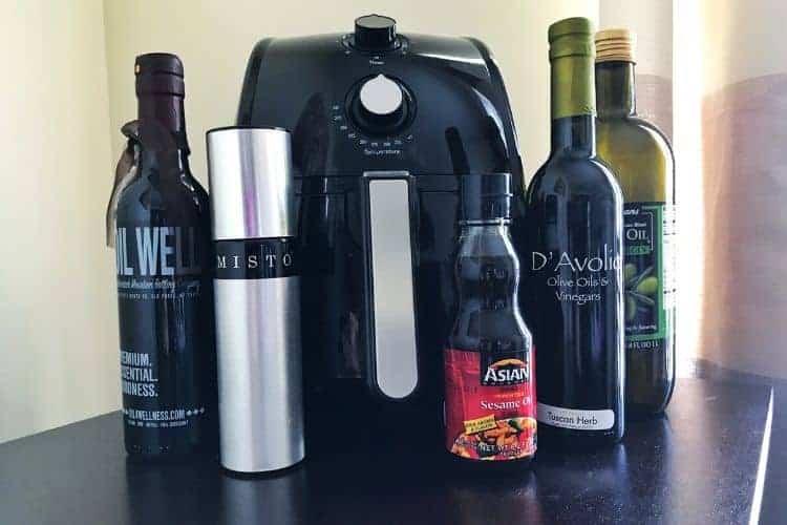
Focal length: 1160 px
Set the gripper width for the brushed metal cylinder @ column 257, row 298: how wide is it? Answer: 51mm
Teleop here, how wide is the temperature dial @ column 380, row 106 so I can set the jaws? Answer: 42mm
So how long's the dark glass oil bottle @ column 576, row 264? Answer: 277mm
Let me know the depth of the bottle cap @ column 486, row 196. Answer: 718mm
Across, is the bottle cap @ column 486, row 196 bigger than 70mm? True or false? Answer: false
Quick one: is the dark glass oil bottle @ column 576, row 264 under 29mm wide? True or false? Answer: false
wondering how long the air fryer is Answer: 287mm
